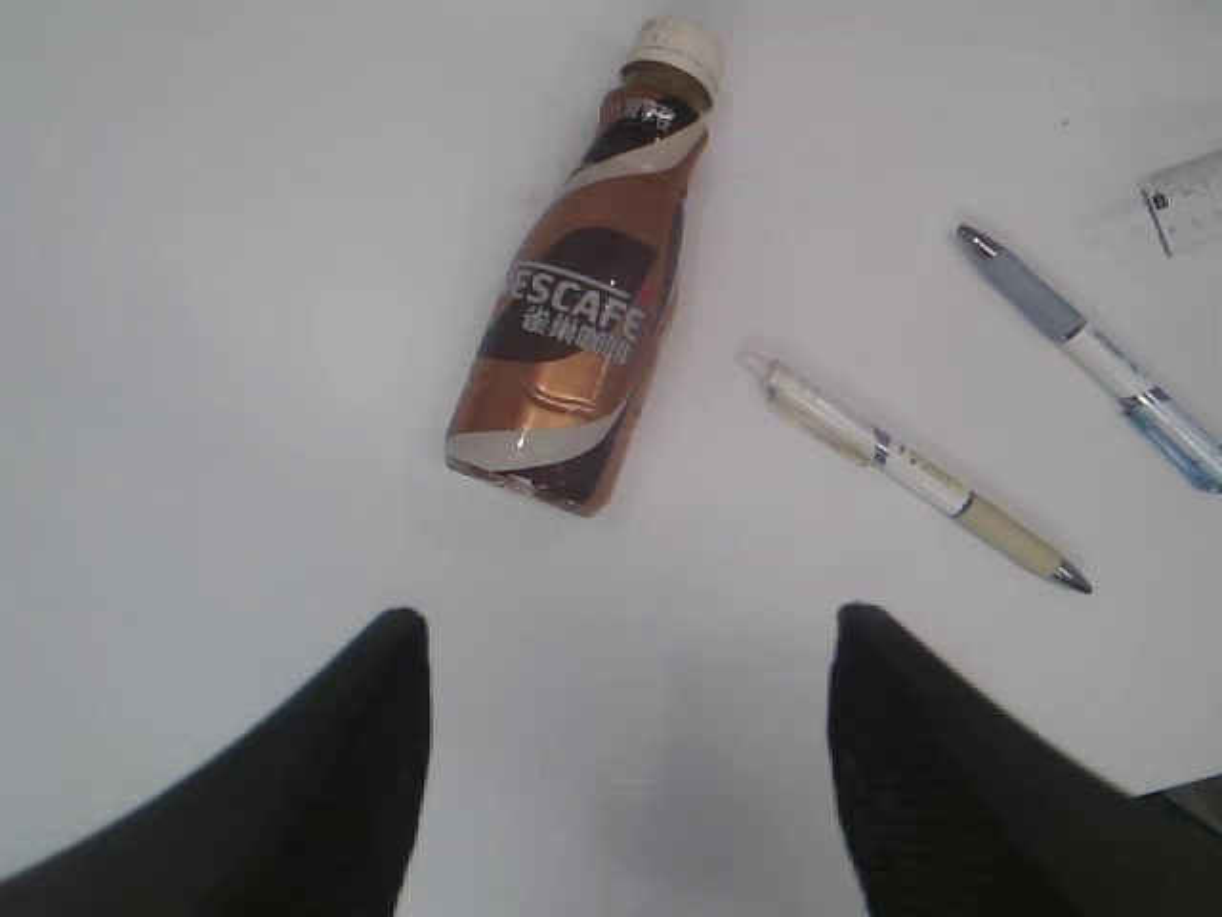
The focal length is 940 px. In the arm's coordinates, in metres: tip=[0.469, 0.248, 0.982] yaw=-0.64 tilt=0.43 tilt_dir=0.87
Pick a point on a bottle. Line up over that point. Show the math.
Bottle: at (548, 405)
Spot straight below the gripper: (605, 548)
Error right in the image ≈ -0.019 m
Error up in the image ≈ 0.047 m
Image right, in the arm's axes = (cos(yaw), sin(yaw)) = (cos(-0.64), sin(-0.64)) = (0.802, -0.597)
Image up, in the arm's axes = (-sin(yaw), cos(yaw)) = (0.597, 0.802)
Move = error right × image right + error up × image up = -0.019 × (0.802, -0.597) + 0.047 × (0.597, 0.802) = (0.013, 0.049) m
New position = tip + move = (0.469, 0.248) + (0.013, 0.049) = (0.482, 0.297) m
Length of the move = √(0.013² + 0.049²) = 0.051 m
Lined up before moving (within 0.02 m)? 0.051 ≥ 0.02, so no
